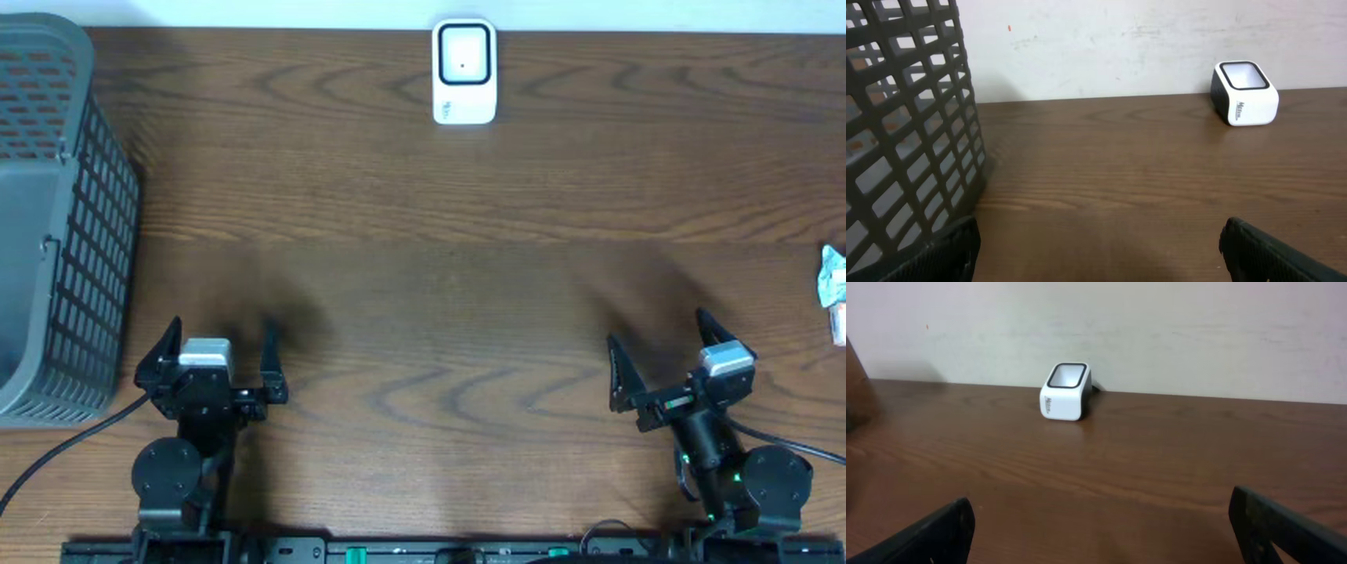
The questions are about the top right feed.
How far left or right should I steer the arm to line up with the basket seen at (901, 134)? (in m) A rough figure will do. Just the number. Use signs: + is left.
0.14
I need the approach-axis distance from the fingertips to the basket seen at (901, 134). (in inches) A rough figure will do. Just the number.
4
